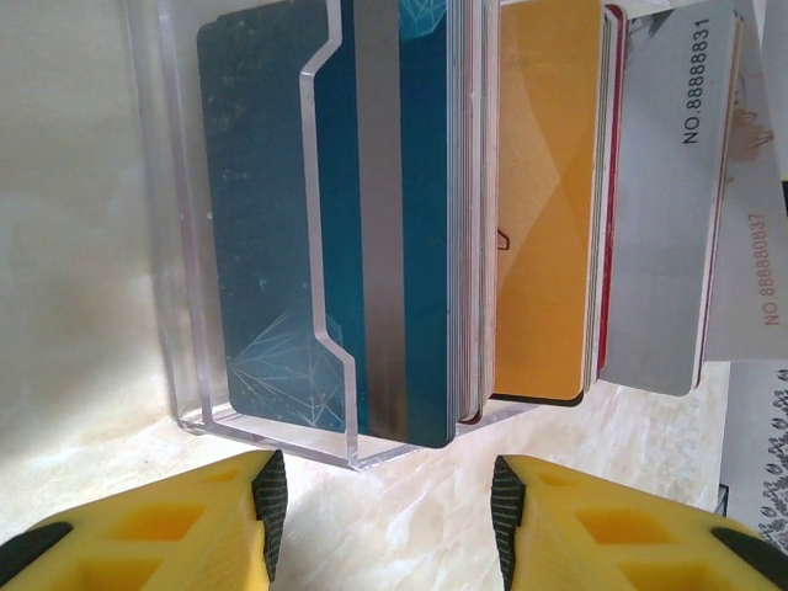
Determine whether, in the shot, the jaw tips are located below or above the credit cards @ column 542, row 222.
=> below
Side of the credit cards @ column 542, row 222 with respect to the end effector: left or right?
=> right
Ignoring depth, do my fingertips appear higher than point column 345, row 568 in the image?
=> yes
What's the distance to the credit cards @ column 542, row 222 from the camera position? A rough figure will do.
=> 4 inches
